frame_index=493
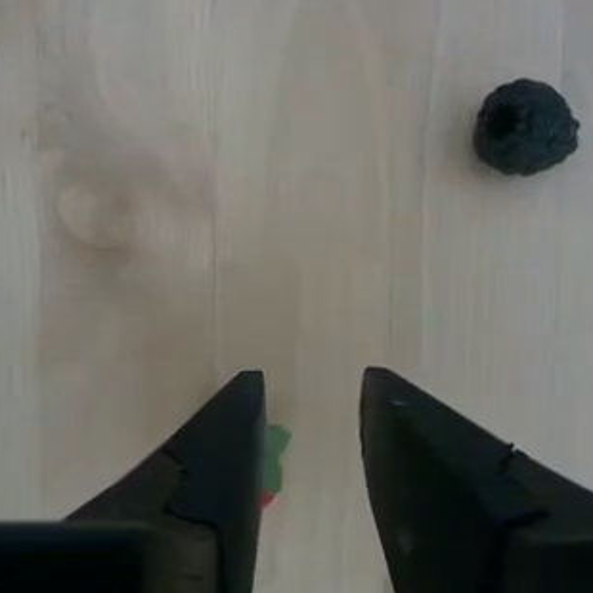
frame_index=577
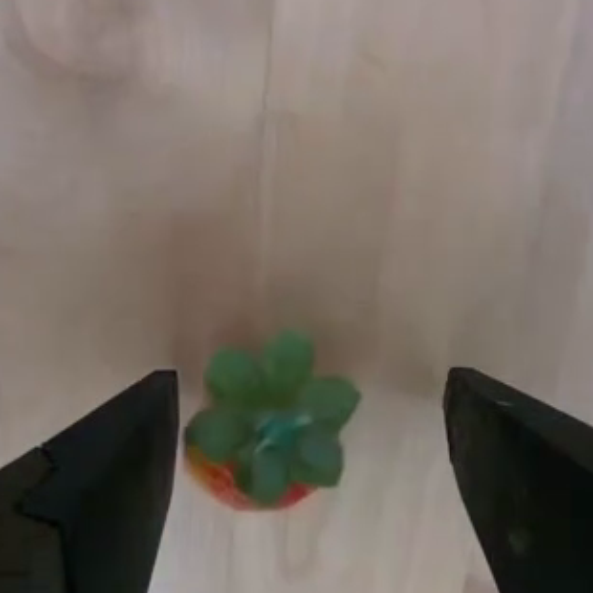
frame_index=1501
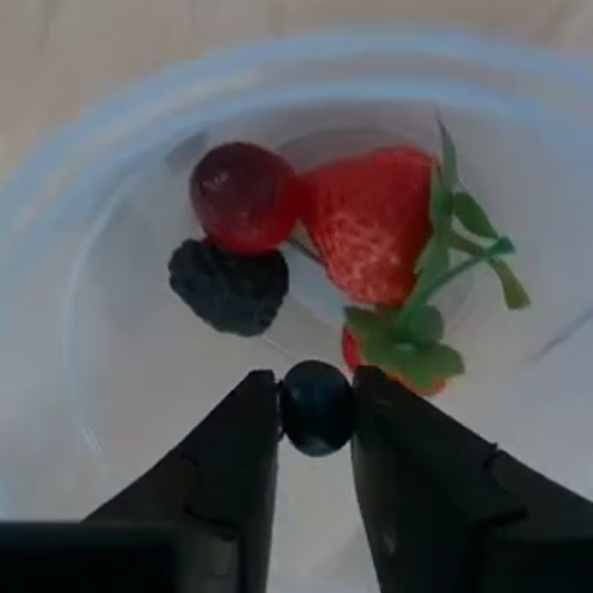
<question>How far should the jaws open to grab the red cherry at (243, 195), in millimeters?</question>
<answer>22 mm.</answer>
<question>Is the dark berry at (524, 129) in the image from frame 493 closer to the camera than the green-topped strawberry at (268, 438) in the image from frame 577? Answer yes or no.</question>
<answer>No.</answer>
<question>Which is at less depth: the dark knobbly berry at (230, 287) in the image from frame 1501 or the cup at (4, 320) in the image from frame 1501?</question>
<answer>The dark knobbly berry.</answer>
